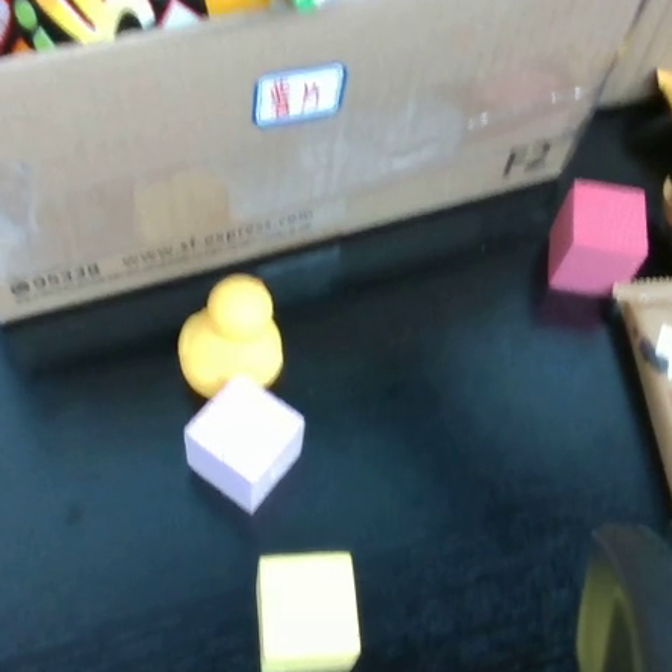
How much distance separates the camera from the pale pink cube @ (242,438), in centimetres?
The pale pink cube @ (242,438) sits about 38.2 centimetres away.
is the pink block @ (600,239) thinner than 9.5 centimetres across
yes
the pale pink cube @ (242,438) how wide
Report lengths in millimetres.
Around 46 millimetres across.
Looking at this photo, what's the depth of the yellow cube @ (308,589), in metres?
Maybe 0.351 metres.
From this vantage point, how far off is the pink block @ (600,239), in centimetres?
Maybe 44.3 centimetres.
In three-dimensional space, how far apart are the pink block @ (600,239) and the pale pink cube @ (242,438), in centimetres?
It's about 20.1 centimetres.
